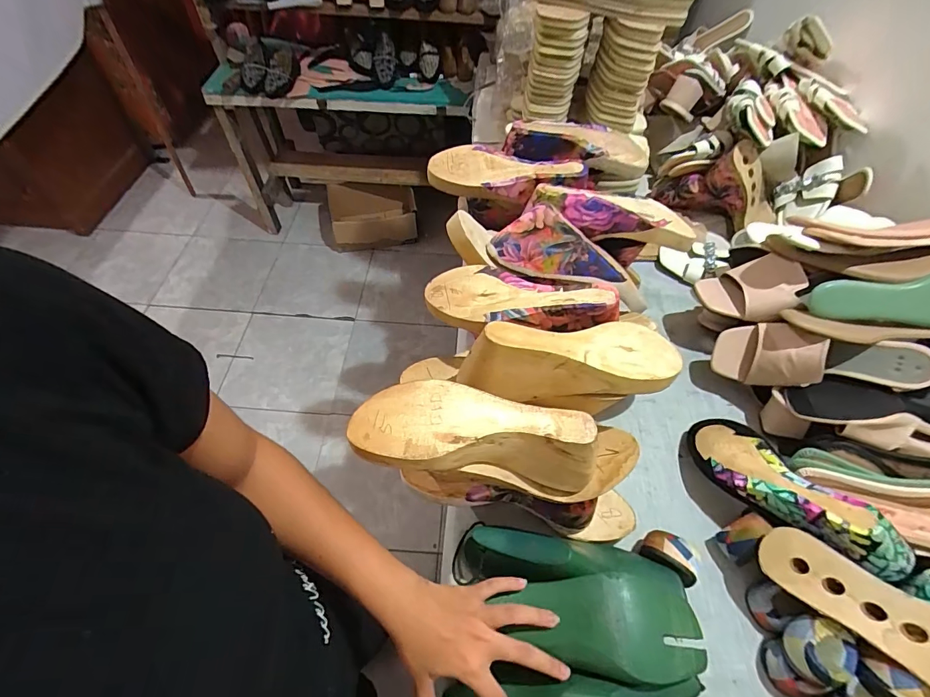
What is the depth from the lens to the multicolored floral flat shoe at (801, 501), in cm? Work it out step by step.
Edge pixels: (688, 429), (912, 570)
Actual size across the line of sight ~ 30.8 cm
Apparent size = sqrt((912 - 688)**2 + (570 - 429)**2) = 265 px
Focal length ~ 420 px
Depth = focal length * actual size / apparent size = 420 * 30.8 / 265 = 48.8 cm
